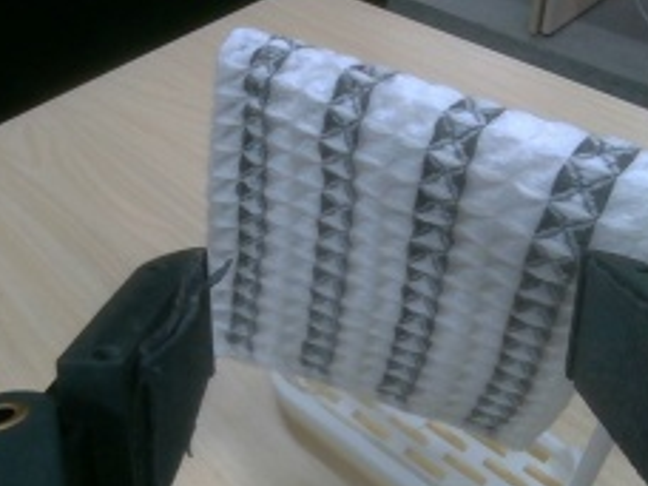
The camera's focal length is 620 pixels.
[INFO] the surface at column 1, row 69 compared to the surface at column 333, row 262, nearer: The surface at column 333, row 262
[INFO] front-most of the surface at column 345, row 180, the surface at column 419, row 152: The surface at column 419, row 152
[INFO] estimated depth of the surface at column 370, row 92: 6.7 inches
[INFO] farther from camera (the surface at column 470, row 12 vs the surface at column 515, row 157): The surface at column 470, row 12
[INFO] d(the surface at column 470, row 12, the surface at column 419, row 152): 73.8 inches
